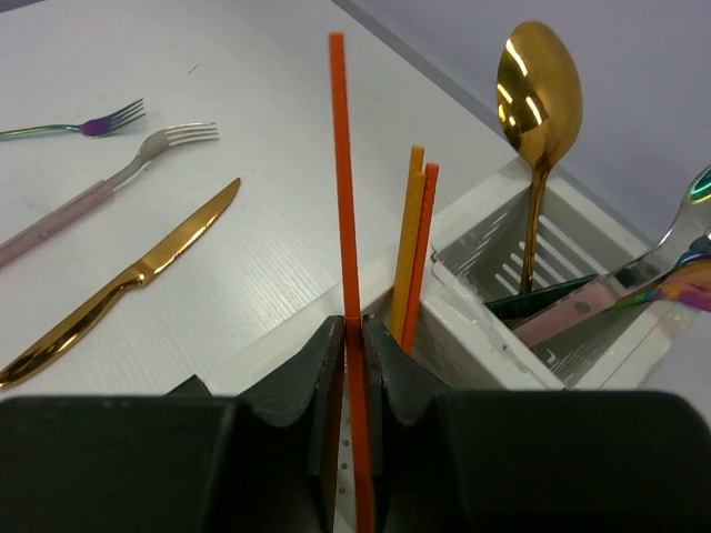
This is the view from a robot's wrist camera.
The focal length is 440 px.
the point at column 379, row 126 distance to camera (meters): 0.409
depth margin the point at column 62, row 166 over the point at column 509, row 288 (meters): 0.086
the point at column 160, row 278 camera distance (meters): 0.317
